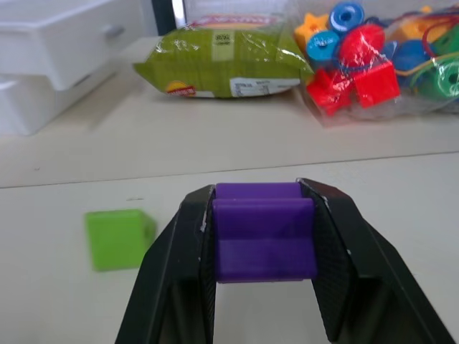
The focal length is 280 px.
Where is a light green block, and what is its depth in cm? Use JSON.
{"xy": [122, 236], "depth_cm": 14.7}
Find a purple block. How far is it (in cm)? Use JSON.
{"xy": [263, 234], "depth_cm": 7.8}
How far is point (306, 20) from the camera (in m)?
0.301
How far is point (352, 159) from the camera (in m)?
0.225
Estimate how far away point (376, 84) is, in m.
0.245
